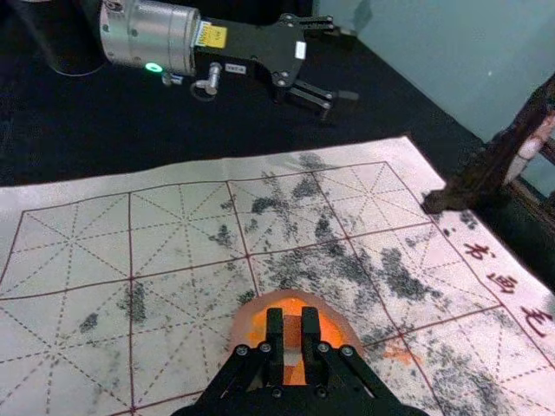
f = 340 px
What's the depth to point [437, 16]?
20.0 in
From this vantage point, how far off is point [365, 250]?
12.6 in
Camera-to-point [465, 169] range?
12.9 in
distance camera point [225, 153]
15.9 in
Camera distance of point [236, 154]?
15.9 in
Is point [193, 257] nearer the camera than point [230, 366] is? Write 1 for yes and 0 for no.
0
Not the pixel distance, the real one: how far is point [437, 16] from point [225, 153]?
15.4 in
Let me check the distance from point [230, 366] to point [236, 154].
12.0 in
